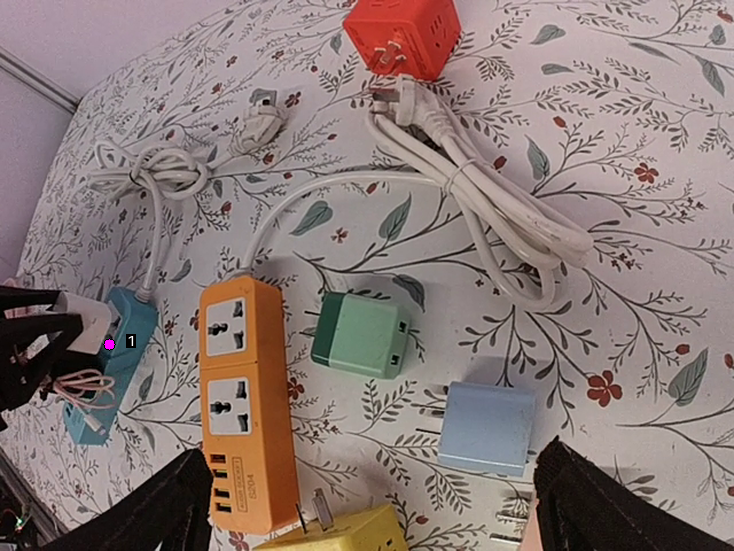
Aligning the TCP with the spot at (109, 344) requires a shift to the left.
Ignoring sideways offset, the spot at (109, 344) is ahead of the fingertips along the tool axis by 6.4 inches.
